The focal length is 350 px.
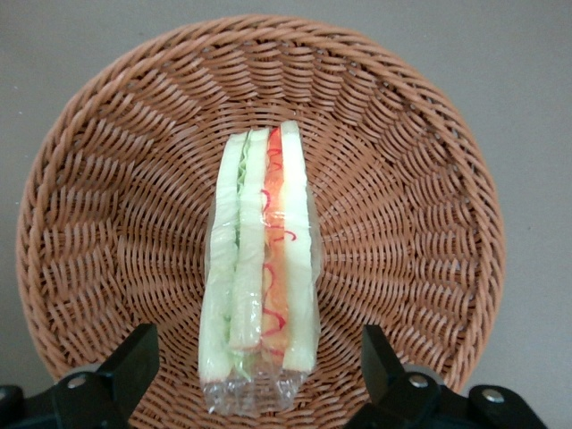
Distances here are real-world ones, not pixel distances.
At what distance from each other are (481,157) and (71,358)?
0.920ft

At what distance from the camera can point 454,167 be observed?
0.679ft

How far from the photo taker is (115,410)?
86 millimetres

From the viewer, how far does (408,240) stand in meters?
0.252

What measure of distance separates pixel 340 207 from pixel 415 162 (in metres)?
0.057

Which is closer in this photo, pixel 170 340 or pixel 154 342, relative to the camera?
pixel 154 342

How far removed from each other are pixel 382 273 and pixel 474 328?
2.64 inches

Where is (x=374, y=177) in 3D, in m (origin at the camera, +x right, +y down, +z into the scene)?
(0.060, -0.029, 0.242)

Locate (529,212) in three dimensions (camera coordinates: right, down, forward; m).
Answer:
(0.186, -0.005, 0.265)

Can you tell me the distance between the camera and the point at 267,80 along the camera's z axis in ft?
0.727

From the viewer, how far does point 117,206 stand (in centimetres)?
24.6

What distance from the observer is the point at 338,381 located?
26.0cm

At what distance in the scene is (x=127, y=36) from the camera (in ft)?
0.798

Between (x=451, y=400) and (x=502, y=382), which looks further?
(x=502, y=382)

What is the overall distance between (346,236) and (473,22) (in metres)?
0.179

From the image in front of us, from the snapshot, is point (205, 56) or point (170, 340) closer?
point (205, 56)

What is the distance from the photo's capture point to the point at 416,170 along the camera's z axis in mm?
230

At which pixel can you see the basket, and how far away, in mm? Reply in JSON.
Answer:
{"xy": [107, 223], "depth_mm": 244}
